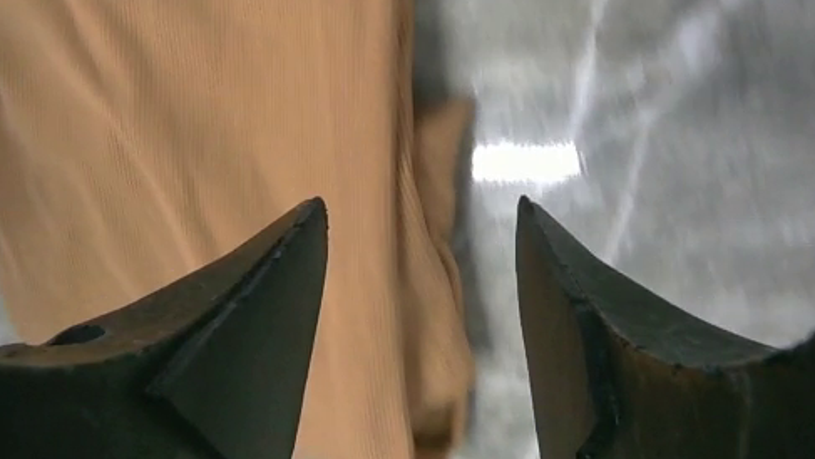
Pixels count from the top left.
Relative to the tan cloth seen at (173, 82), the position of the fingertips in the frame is lower.
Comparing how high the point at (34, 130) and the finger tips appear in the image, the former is higher.
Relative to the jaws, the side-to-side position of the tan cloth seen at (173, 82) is 8.3 cm to the left.
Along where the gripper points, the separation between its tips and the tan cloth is 6.8 cm.
